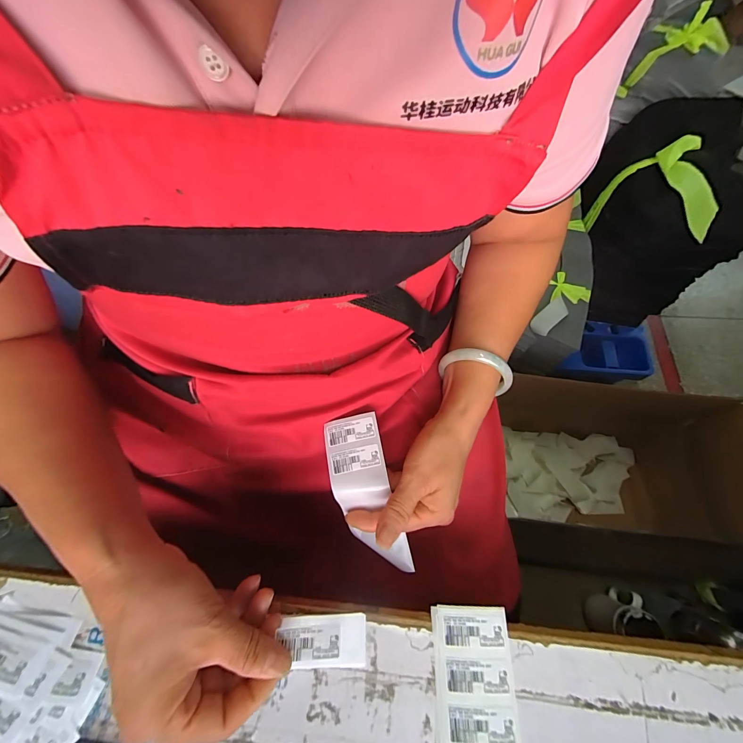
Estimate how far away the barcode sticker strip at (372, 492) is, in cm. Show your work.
Edge pixels: (362, 413), (404, 572)
Physical size: about 14.9 cm
Size in pixels = sqrt((404 - 362)^2 + (572 - 413)^2) = 164 px
Focal length: about 320 px
Distance = focal length * physical size / size in pixels = 320 * 14.9 / 164 = 29.1 cm
